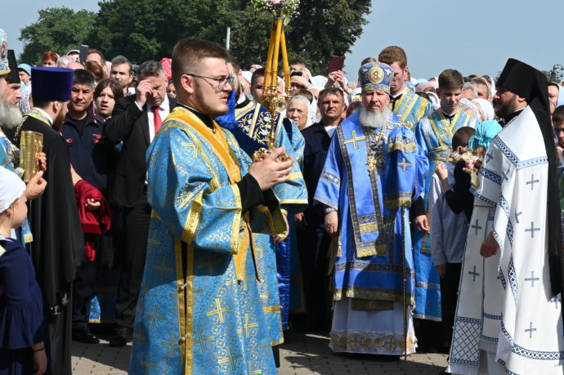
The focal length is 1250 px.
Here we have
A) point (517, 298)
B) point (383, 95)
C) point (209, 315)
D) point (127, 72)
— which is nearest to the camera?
point (209, 315)

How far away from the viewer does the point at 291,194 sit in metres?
5.82

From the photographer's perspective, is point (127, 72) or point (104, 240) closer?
point (104, 240)

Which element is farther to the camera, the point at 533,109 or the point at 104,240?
the point at 104,240

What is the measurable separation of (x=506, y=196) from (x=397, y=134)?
2329 mm

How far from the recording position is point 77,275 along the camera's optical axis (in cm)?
856

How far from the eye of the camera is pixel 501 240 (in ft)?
27.5

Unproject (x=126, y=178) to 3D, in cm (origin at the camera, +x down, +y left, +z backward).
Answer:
(-8, 132, -1082)

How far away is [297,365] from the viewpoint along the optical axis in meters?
10.2

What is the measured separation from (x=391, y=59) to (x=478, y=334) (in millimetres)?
3892

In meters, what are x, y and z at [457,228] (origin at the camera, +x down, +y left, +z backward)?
(0.35, -1.50, -10.59)

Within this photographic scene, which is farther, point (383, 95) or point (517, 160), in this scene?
point (383, 95)

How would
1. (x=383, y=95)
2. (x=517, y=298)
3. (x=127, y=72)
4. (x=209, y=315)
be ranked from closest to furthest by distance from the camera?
1. (x=209, y=315)
2. (x=517, y=298)
3. (x=383, y=95)
4. (x=127, y=72)

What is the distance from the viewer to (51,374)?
6583 millimetres

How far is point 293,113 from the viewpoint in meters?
11.9

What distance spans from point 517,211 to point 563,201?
729 mm

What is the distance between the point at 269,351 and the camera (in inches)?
220

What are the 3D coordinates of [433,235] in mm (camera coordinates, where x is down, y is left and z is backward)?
(418, -1310, -10750)

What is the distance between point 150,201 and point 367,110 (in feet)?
17.7

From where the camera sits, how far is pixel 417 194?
10633mm

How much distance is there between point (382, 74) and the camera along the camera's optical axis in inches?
415

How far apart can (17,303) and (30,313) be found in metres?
0.09

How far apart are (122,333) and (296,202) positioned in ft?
18.4
